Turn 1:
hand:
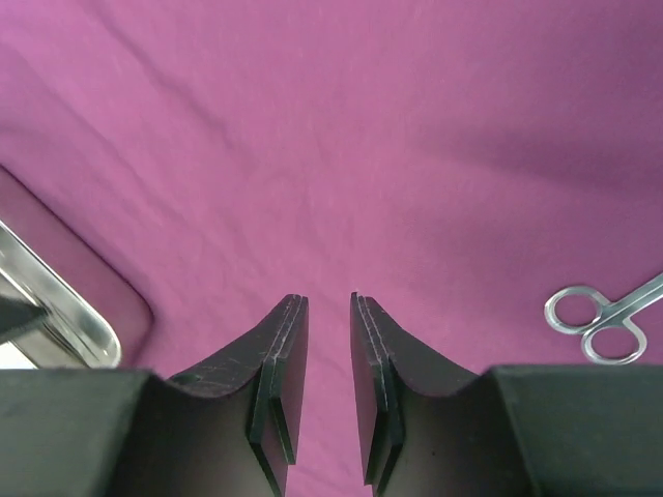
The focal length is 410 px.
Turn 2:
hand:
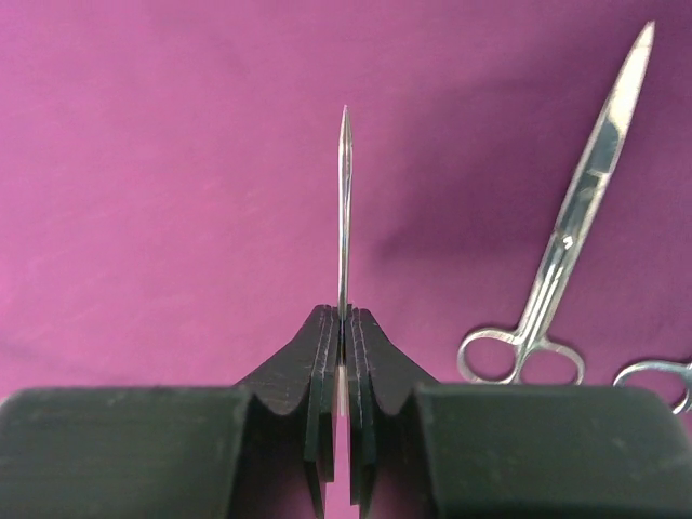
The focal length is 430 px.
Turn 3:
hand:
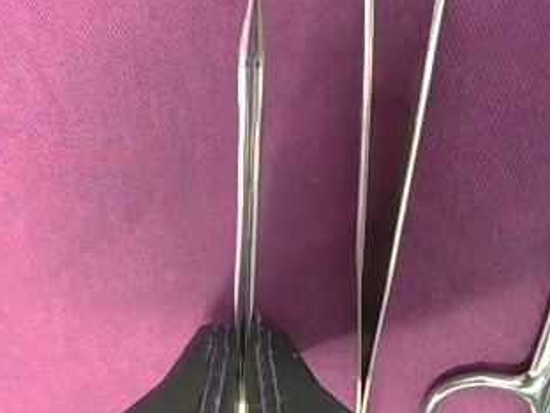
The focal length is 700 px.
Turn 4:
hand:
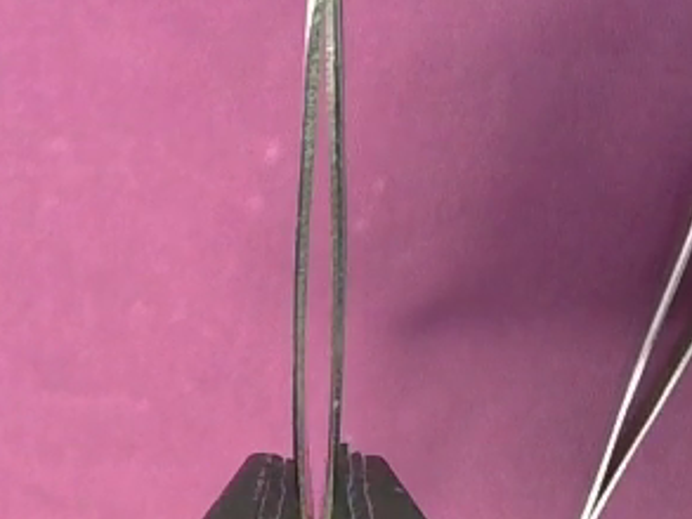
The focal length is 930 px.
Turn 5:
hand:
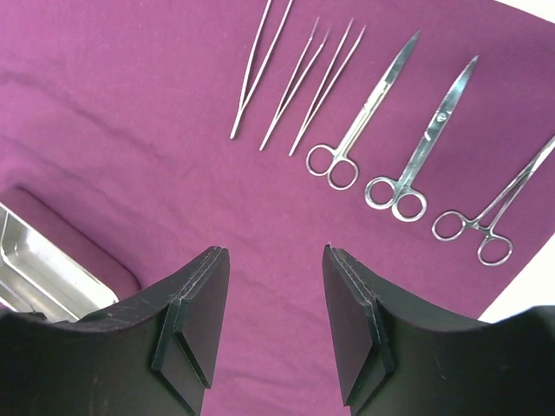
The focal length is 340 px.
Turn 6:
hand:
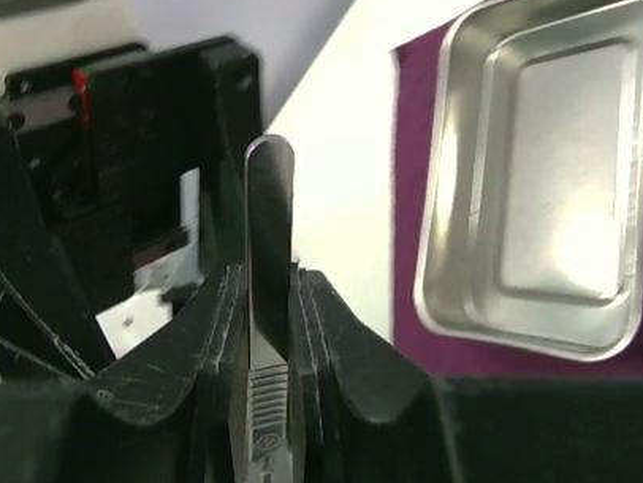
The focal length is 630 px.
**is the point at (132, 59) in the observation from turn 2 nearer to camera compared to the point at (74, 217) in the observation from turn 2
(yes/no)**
Yes.

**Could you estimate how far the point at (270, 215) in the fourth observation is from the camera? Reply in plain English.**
17.4 cm from the camera.

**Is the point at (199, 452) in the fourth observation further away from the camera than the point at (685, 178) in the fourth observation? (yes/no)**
Yes.

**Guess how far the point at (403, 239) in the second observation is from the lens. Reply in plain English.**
Estimated at 16.6 cm.

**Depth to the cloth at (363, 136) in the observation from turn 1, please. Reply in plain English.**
Maybe 22.8 cm.

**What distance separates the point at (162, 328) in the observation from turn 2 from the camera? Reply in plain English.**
About 23.1 cm.

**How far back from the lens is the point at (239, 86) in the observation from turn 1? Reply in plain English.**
I'd estimate 24.8 cm.

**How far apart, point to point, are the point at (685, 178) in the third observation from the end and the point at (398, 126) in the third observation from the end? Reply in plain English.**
Around 4.8 cm, point to point.

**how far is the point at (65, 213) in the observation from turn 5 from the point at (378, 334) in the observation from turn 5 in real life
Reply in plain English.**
Roughly 45.9 cm.

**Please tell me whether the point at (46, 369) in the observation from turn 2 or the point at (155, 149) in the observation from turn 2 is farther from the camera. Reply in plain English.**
The point at (46, 369) in the observation from turn 2.

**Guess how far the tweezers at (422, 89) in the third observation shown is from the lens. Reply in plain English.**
The camera is 11.7 cm from the tweezers at (422, 89) in the third observation shown.

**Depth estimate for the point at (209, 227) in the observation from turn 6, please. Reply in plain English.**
Estimated at 23.2 cm.

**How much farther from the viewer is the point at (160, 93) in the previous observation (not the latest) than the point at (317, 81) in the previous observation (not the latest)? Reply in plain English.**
Around 4.9 cm deeper.

